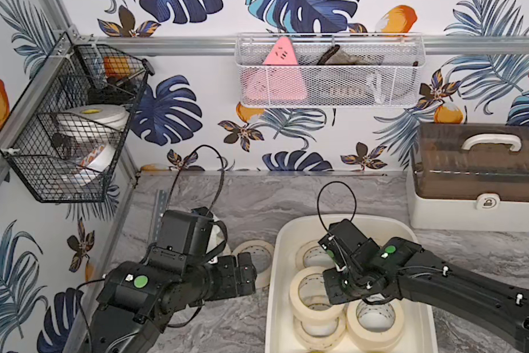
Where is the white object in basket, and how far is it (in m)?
(84, 133), 0.822 m
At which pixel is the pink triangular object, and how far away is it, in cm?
(280, 79), 88.6 cm
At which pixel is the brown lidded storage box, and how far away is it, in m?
(486, 177), 0.937 m
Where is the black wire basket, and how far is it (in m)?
(64, 135), 0.822 m
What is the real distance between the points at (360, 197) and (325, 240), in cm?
51.4
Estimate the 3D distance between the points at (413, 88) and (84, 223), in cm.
83.6
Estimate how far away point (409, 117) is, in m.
1.124
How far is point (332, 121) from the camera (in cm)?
113.1
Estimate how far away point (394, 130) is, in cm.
115.2
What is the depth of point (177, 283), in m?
0.514
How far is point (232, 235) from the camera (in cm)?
110.4
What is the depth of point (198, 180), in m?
1.216
